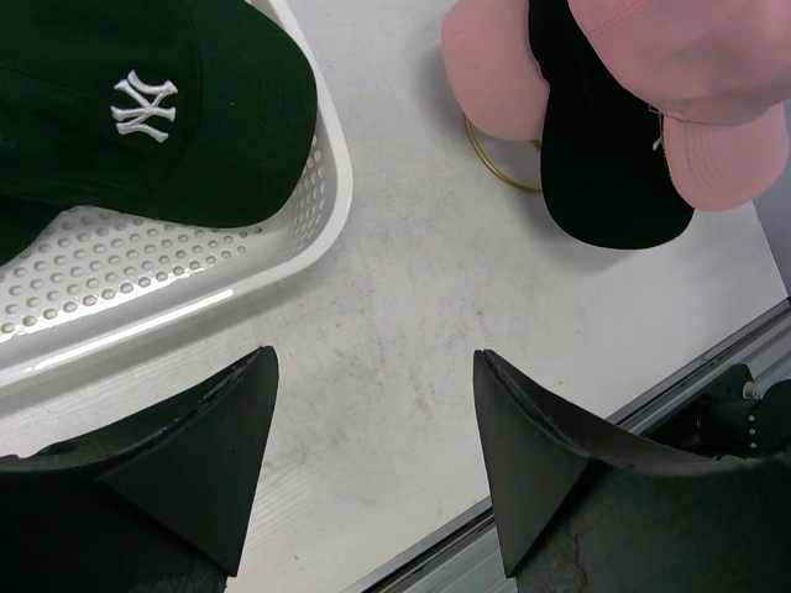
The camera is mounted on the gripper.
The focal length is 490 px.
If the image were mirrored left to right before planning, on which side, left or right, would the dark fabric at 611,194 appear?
left
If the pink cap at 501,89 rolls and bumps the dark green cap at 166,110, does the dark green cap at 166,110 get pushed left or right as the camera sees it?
left
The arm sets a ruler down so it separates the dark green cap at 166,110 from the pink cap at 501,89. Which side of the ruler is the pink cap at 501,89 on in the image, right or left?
right
